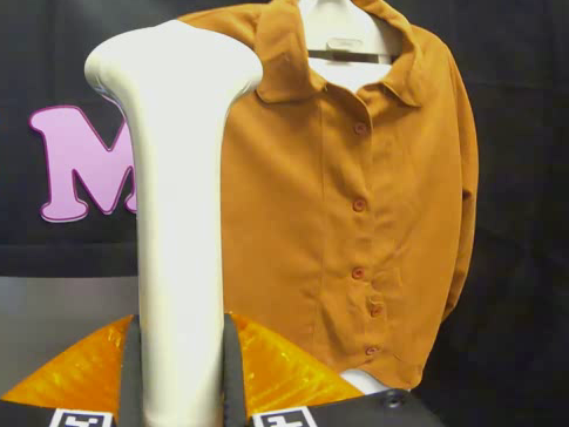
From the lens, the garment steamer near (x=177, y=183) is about 13.1 cm away.
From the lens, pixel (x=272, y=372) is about 10.6 cm away.
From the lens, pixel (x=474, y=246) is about 92.4 cm away.
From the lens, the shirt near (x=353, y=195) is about 44.7 cm away.
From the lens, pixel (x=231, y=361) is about 11.1 cm away.
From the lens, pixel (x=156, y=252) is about 12.8 cm away.
